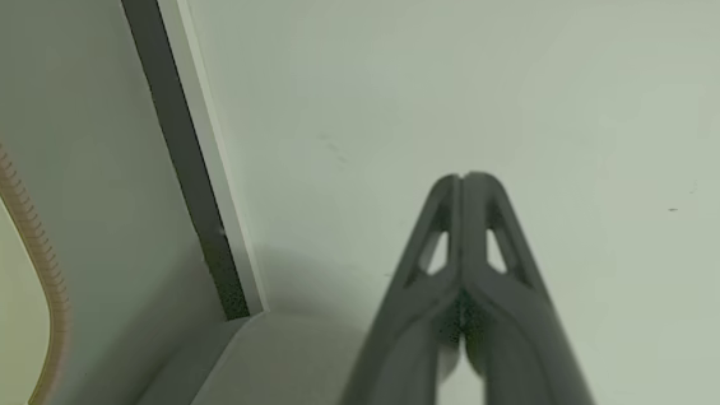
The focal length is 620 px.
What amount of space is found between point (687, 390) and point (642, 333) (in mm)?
72

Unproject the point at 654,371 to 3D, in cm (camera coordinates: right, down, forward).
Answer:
(25.1, 14.6, 50.6)

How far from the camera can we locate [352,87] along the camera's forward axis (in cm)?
47.9

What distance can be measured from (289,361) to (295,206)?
13.9 cm

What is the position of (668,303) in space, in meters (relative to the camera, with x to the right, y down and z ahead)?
(0.244, 0.082, 0.468)

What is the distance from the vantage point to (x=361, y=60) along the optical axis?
46.4cm

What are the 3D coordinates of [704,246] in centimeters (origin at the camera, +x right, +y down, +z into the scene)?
(25.4, 3.4, 43.0)

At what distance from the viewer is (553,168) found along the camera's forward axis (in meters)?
0.45

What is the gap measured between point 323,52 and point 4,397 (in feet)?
0.96

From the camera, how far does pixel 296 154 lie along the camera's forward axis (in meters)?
0.54

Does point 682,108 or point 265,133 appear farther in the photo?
point 265,133

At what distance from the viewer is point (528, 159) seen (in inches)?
17.76

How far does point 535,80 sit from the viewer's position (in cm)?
41.8

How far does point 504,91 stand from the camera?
43.0cm

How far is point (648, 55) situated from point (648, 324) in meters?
0.23

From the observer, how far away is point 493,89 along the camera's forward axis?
1.423 feet

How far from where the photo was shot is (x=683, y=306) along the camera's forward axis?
1.520ft

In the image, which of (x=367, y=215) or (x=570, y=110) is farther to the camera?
(x=367, y=215)

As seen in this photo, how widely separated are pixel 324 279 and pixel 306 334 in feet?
0.17

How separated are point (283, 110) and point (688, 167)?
1.029 feet
